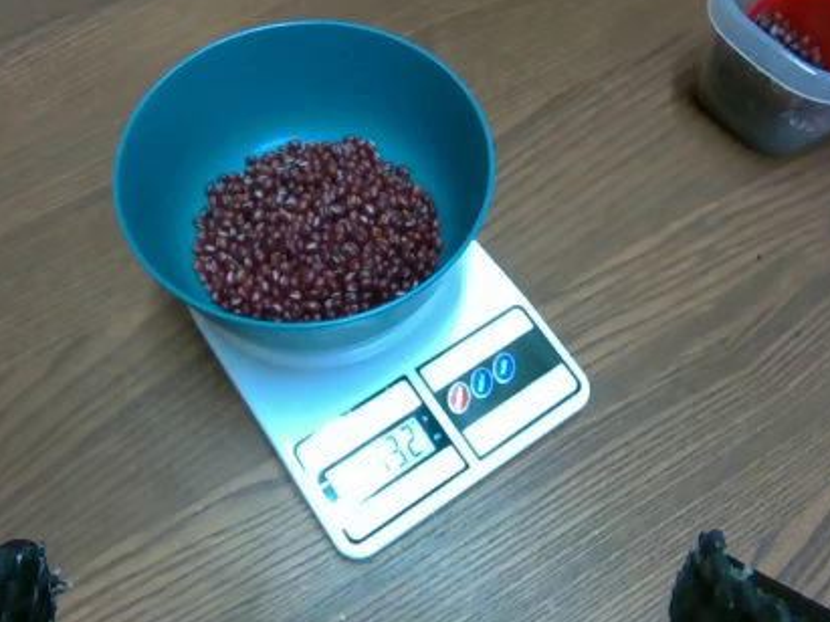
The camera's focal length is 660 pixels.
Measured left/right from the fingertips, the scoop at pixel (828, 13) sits ten inches to the right.
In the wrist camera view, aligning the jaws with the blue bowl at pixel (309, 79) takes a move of one inch to the left and two inches up.
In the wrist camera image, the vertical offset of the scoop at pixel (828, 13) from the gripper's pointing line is three inches up.
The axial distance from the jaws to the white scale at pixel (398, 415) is eight inches.
